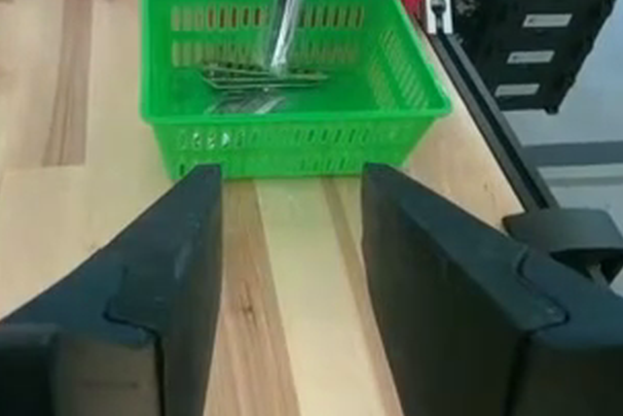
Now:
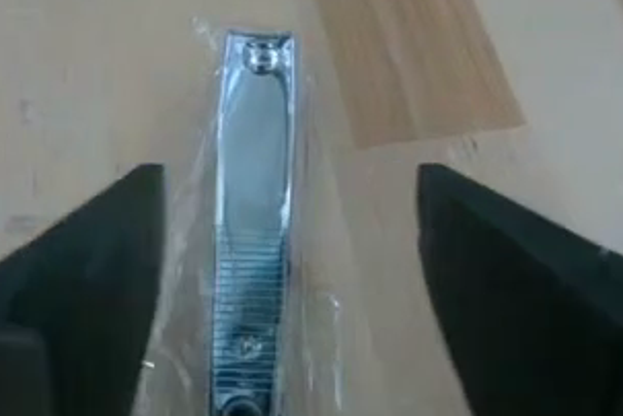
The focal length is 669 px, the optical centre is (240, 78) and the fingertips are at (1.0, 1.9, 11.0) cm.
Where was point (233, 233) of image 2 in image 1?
out of view
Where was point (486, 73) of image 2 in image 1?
[289, 410]
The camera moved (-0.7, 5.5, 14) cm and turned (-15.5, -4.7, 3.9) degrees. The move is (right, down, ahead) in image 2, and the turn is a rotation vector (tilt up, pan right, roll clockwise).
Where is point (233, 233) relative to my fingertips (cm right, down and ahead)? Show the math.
Same point in image 1: out of view, so can't triangulate
Depth: about 12.6 cm
Right of the camera = (x - centre x) * depth / focal length = (233 - 240) * 12.6 / 669 = -0.1 cm
Down from the camera = (y - centre y) * depth / focal length = (233 - 78) * 12.6 / 669 = 2.9 cm
Offset = (right, down, depth) - fingertips = (-0.1, 2.9, 12.6) - (1.0, 1.9, 11.0) = (-1.1, 1.0, 1.6) cm
Between the fingers? maybe
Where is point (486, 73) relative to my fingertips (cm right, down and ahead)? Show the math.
Same point in image 1: (289, 410)
Lens distortion: small
Corrected for the turn = (289, 410) rotated by (15.5, 4.7, -3.9) degrees = (353, 203)
Shift in x = 353 - 486 = -133 px
Pixels from centre = 353 - 240 = 113 px
Depth = (focal length * move right - pixels from centre * move ahead) / shift = (669 * (-0.7) - 113 * 14) / (-133) = (-468.3 - 1582) / (-133) = -2050.3 / (-133) = 15.4 cm
Right of the camera = (x - centre x) * depth / focal length = (486 - 240) * 15.4 / 669 = 5.7 cm
Down from the camera = (y - centre y) * depth / focal length = (73 - 78) * 15.4 / 669 = -0.1 cm
Offset = (right, down, depth) - fingertips = (5.7, -0.1, 15.4) - (1.0, 1.9, 11.0) = (4.7, -2.0, 4.4) cm
Between the fingers? no
